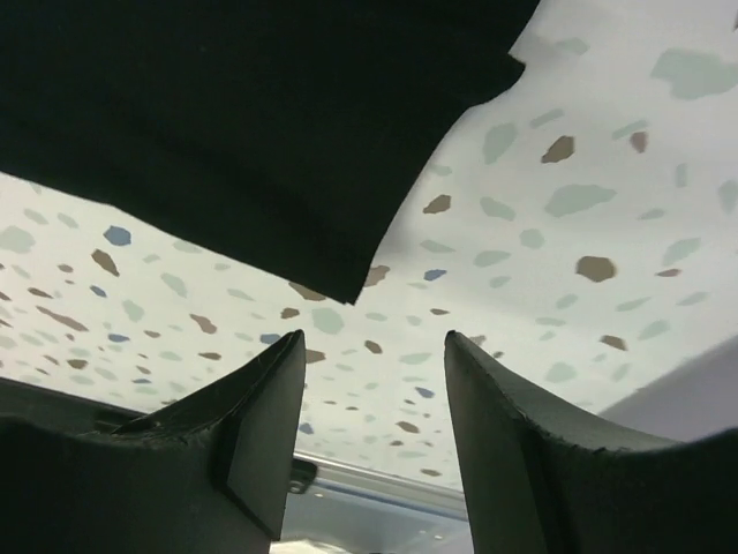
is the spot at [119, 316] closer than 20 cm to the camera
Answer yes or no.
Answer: no
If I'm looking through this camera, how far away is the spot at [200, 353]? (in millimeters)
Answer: about 297 mm
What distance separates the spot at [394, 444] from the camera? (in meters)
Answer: about 0.369 m
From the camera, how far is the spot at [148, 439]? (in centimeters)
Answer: about 5.5 cm
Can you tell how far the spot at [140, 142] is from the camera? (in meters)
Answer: about 0.175 m
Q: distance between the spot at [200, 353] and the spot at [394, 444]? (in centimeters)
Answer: about 17.2 cm
